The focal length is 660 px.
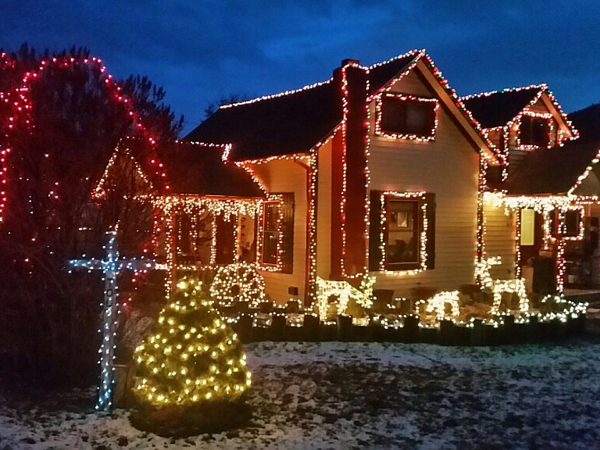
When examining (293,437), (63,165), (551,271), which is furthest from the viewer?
(551,271)

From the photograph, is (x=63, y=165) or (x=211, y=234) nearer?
(x=63, y=165)

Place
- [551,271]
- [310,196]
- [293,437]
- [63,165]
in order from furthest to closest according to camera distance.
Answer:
[551,271] → [310,196] → [63,165] → [293,437]

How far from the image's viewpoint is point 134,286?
27.8 ft

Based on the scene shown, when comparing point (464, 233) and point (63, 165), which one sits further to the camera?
point (464, 233)

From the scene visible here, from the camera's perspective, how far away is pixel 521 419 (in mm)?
7438

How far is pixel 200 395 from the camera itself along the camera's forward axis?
680 centimetres

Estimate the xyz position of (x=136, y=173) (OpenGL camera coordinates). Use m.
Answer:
(-2.00, 0.62, -8.04)

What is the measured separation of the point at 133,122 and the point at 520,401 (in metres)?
5.82

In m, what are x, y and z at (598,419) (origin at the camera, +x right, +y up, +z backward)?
(3.33, -2.16, -7.52)

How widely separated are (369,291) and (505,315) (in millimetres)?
2600

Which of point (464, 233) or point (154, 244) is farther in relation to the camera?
point (464, 233)

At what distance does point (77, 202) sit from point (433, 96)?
32.9 ft

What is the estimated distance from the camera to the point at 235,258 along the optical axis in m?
16.1

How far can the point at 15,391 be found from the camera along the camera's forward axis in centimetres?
778

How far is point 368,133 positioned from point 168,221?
5992 millimetres

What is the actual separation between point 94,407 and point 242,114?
42.1 feet

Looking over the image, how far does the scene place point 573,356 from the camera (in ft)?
35.2

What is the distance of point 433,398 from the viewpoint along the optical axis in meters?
8.19

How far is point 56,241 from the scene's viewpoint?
7744 millimetres

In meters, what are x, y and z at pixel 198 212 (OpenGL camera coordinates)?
(-2.11, 0.25, -13.69)

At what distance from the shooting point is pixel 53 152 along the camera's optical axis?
7.72 m

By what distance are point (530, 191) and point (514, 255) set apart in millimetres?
2033
